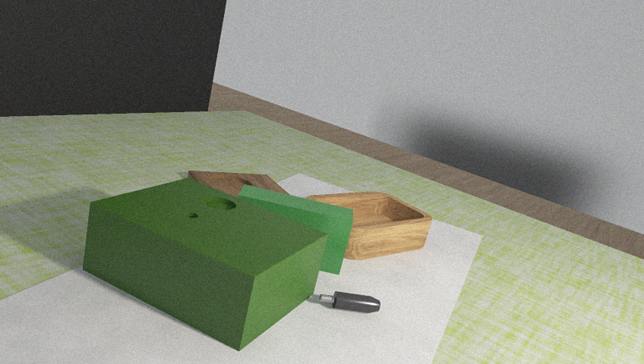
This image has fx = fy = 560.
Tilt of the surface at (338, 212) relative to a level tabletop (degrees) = 0
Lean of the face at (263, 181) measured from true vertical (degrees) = 90
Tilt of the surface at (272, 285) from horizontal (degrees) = 90
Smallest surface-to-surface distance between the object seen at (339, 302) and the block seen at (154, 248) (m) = 0.009
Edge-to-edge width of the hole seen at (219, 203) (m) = 0.024
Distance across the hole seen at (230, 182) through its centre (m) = 0.046
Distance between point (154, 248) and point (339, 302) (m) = 0.134
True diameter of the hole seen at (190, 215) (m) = 0.010
